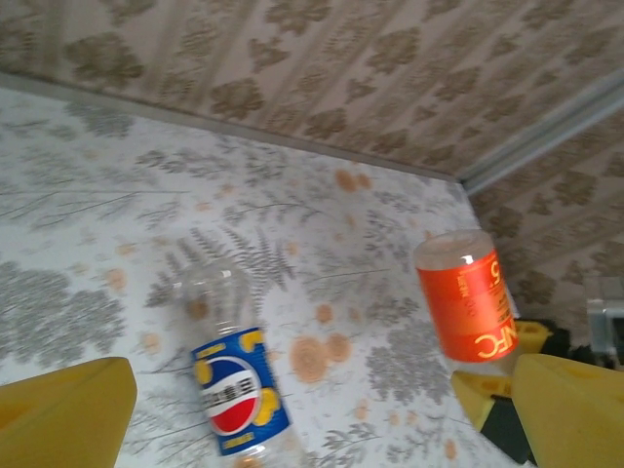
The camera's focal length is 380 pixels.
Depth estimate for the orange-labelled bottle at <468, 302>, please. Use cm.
Roughly 26.2 cm
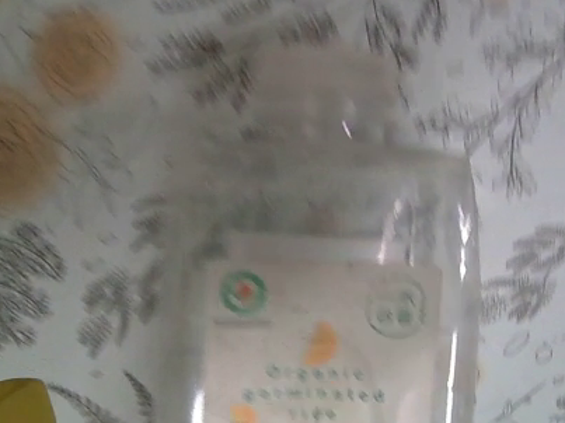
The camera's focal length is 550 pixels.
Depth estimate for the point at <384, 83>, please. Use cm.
Roughly 17.9 cm
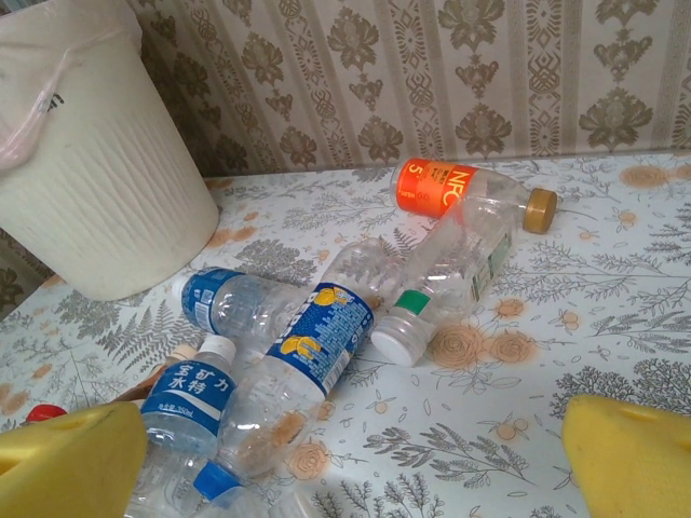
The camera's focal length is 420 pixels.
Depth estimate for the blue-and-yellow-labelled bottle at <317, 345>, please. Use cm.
Roughly 30.9 cm
